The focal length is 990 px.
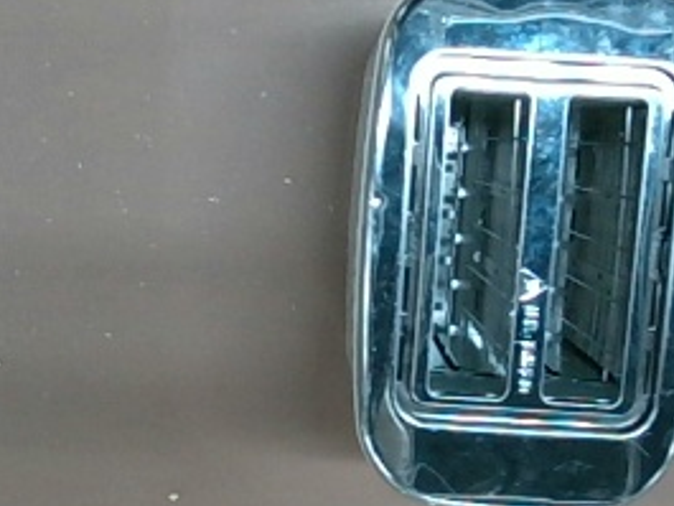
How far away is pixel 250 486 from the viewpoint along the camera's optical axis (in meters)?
0.639

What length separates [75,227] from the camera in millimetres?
616

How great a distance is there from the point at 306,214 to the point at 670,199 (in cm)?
24.3

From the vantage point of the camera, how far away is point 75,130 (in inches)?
23.94

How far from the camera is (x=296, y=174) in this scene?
61.5 cm

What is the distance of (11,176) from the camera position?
2.003 ft

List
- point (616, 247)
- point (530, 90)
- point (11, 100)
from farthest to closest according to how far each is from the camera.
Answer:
point (11, 100)
point (616, 247)
point (530, 90)

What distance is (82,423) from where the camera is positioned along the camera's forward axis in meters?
0.631

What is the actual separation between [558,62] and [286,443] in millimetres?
319

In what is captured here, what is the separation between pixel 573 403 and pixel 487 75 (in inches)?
6.08

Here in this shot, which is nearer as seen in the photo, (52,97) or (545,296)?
(545,296)

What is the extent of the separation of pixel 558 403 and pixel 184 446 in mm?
276

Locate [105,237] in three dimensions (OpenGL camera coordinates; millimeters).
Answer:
(-146, 10, -617)

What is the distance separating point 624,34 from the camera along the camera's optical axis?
428 millimetres

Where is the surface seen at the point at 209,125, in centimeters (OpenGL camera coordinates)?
(-7.9, 7.9, -61.0)

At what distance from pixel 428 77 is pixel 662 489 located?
358 millimetres

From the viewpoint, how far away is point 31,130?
0.607 metres

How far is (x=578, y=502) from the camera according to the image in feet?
1.498

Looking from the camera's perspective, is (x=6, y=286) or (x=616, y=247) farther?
(x=6, y=286)

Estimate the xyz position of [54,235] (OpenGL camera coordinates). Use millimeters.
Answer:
(-178, 11, -616)

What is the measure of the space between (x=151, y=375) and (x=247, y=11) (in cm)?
23.7

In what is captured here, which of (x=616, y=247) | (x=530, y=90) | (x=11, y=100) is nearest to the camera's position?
(x=530, y=90)

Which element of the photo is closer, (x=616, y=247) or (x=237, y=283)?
(x=616, y=247)
